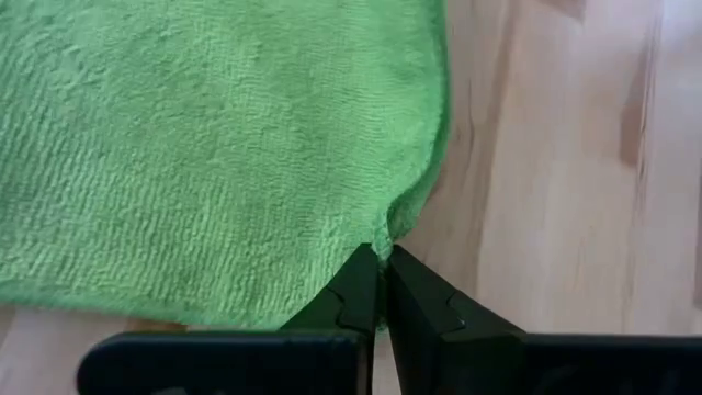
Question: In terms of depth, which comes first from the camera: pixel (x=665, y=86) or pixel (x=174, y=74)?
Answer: Pixel (x=174, y=74)

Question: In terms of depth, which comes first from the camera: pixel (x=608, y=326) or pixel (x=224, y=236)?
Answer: Pixel (x=224, y=236)

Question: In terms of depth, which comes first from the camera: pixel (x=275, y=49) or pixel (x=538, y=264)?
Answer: Pixel (x=275, y=49)

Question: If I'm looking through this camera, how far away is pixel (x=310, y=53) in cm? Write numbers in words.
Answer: Twelve centimetres

